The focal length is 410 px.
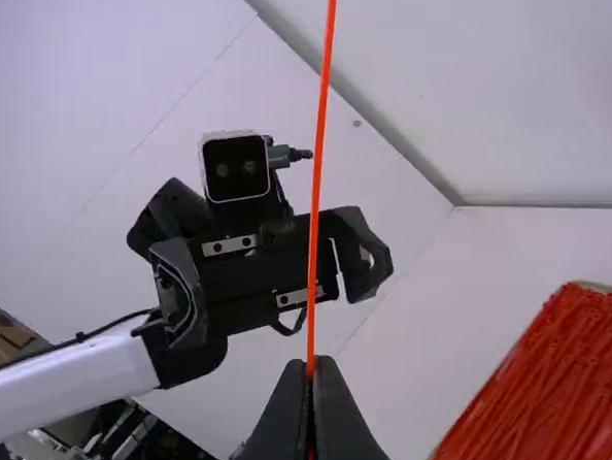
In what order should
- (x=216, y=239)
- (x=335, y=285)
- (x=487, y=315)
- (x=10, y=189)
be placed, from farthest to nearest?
(x=10, y=189) > (x=487, y=315) > (x=335, y=285) > (x=216, y=239)

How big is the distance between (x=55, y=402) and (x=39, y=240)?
22.13 inches

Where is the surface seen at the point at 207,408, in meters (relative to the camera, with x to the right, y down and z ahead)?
(-0.210, 0.382, 0.861)

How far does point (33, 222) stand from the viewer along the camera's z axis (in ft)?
2.538

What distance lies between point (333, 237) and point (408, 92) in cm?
54.9

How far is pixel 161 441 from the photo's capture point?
1746 mm

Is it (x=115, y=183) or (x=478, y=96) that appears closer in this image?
(x=478, y=96)

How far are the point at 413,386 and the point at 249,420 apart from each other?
0.419 m

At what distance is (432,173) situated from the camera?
3.024ft

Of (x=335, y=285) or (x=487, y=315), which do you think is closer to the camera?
(x=335, y=285)

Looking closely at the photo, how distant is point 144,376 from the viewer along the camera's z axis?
33.2 centimetres

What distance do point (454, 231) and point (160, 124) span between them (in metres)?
0.650

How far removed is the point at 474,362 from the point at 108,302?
68.0 centimetres

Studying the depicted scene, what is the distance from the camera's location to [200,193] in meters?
0.827

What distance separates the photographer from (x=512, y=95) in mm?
555

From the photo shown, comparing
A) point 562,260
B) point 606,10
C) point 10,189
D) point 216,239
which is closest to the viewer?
point 216,239

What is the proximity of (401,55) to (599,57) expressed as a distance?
31.0 centimetres

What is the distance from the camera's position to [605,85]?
43.9 centimetres

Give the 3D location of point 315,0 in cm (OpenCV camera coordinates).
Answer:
(1.7, -39.8, 69.8)

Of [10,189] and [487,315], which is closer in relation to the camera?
[487,315]

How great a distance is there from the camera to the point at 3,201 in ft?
2.500

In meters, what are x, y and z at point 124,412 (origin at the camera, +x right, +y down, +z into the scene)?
(-0.800, 0.801, 1.771)

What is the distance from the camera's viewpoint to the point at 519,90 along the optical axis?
21.14 inches
